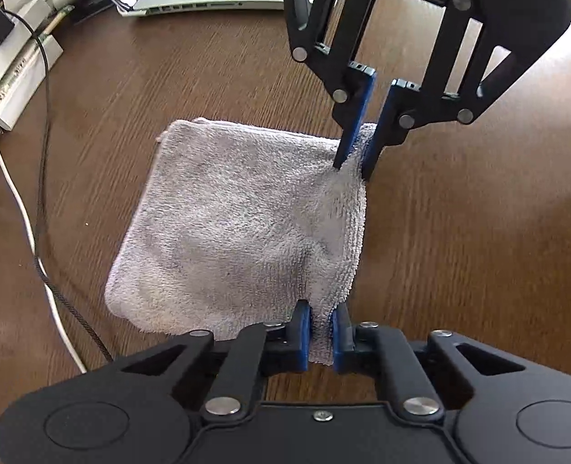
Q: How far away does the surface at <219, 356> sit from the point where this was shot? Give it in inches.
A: 3.5 in.
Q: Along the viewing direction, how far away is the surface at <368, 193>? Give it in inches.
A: 7.6 in.
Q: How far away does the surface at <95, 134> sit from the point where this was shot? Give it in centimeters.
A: 24.5 cm.
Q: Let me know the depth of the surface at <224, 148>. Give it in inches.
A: 7.7 in.
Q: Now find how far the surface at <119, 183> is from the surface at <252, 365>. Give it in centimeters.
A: 19.8 cm.
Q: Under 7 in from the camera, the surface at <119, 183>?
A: No.
